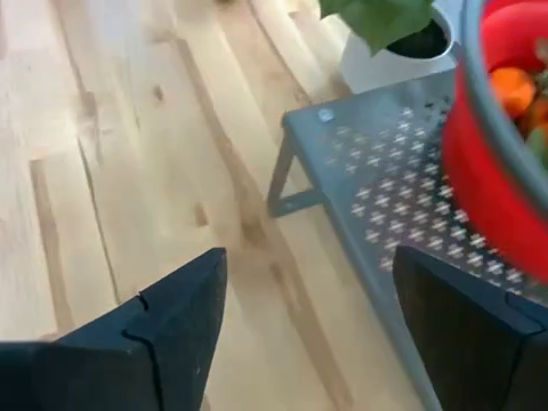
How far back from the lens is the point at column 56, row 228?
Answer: About 31.3cm.
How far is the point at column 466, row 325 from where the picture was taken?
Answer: It's 7.2cm away.
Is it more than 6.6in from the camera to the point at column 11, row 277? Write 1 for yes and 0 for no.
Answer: 1
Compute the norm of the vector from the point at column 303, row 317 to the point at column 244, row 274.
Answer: Best guess: 6.0cm.
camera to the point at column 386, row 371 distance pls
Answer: Looks like 29.4cm.
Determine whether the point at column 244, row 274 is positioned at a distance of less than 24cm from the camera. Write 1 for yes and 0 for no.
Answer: 0
